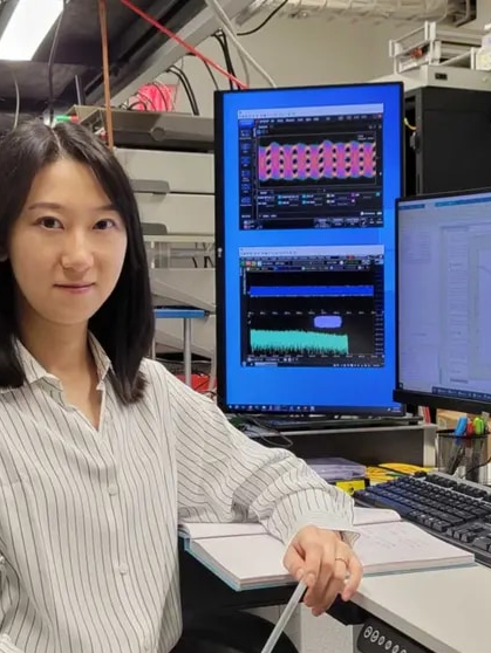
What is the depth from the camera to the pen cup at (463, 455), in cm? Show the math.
Edge pixels: (473, 434), (473, 481)
Actual size across the line of sight ≈ 8.0 cm
Size in the image = 481 − 434 = 47 px
Focal length ≈ 870 px
Depth = focal length × actual size / size in the image = 870 × 8.0 / 47 = 148.1 cm
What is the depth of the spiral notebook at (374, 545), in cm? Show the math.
Edge pixels: (182, 527), (474, 561)
Actual size across the line of sight ≈ 36.0 cm
Size in the image = √((474 − 182)² + (561 − 527)²) = 294 px
Depth = focal length × actual size / size in the image = 870 × 36.0 / 294 = 106.5 cm
